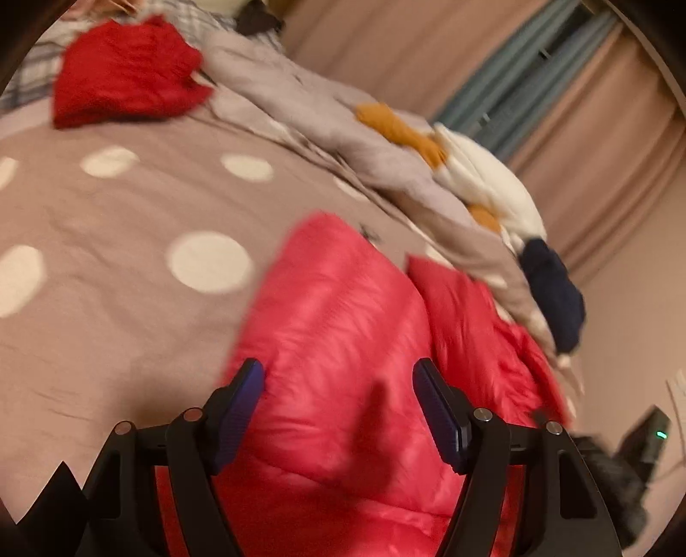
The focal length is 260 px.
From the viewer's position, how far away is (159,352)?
0.128 m

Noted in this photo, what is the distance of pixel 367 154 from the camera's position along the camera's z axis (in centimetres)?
45.1

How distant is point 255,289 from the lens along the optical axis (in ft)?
0.655

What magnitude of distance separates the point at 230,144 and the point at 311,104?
324 millimetres

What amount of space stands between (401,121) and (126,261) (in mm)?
714

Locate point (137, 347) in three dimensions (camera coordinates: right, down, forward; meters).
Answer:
(-0.122, 0.032, 0.121)

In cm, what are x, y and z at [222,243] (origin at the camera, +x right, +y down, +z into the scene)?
(-10.2, -4.4, 20.8)

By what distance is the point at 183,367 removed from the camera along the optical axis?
133 millimetres

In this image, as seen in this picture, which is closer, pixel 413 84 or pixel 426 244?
pixel 426 244

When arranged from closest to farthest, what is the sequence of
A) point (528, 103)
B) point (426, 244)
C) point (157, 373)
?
point (157, 373) < point (426, 244) < point (528, 103)

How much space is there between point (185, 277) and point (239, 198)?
0.125 metres

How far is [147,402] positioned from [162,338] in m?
0.042

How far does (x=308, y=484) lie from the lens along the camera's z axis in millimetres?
97

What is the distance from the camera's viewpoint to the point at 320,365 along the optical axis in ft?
0.424

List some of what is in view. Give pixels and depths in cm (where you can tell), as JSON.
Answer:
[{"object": "glossy red puffy jacket", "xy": [343, 309]}, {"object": "grey cloth", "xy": [326, 112], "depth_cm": 53.0}, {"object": "dotted bedcover", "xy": [129, 240], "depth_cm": 15.3}, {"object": "crumpled red garment", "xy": [129, 73]}]

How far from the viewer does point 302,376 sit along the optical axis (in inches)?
4.82

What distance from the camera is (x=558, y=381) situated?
48.8 centimetres

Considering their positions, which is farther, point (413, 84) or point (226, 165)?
point (413, 84)
